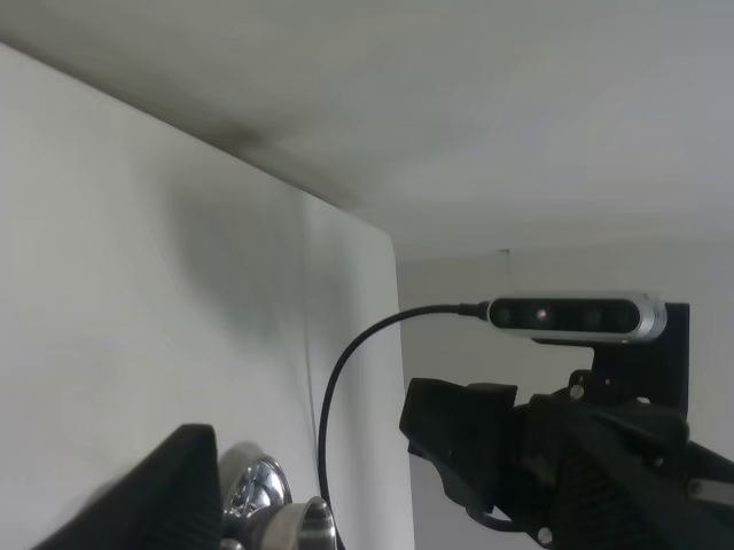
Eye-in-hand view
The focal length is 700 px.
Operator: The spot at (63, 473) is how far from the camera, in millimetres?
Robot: The depth is 203 millimetres.
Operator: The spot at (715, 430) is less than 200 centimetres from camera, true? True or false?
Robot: true
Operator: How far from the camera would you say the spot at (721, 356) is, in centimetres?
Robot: The spot at (721, 356) sits about 77.8 centimetres away.
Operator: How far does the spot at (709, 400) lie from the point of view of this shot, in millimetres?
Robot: That's 778 millimetres.
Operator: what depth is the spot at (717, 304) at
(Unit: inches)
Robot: Roughly 30.8 inches.
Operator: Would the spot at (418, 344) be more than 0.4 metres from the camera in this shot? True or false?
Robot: true
